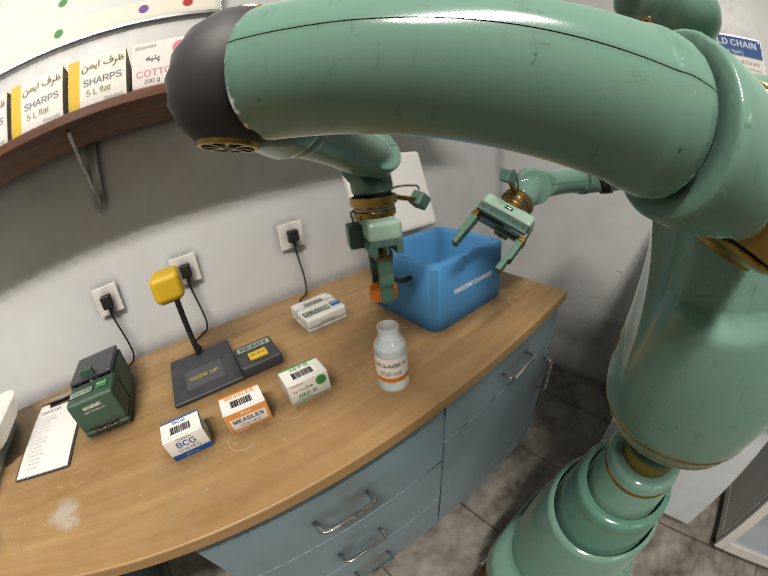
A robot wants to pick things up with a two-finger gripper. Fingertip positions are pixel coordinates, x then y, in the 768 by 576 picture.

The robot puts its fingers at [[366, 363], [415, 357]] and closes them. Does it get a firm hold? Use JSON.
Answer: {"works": true}

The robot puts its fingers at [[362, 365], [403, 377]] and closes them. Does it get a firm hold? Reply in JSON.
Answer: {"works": false, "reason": "slips"}

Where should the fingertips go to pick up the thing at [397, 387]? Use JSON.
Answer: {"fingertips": [[366, 364], [415, 361]]}

